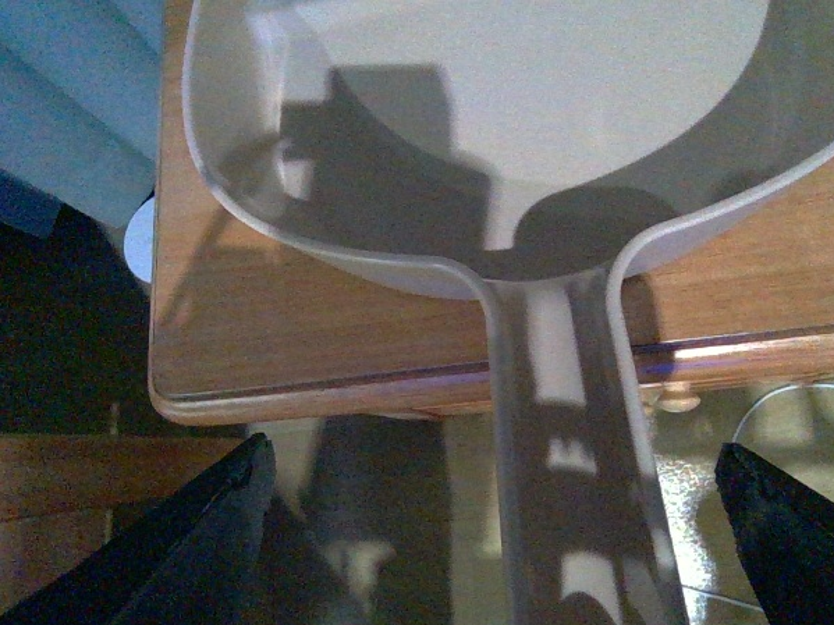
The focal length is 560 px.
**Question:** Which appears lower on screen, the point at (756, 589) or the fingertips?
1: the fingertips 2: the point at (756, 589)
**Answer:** 2

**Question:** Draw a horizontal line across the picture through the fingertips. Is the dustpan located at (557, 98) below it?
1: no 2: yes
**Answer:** 1

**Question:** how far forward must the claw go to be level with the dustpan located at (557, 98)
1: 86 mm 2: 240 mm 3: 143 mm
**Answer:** 3

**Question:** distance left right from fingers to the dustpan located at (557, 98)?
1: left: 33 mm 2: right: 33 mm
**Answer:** 2

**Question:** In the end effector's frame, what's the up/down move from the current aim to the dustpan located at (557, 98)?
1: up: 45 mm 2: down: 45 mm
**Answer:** 1

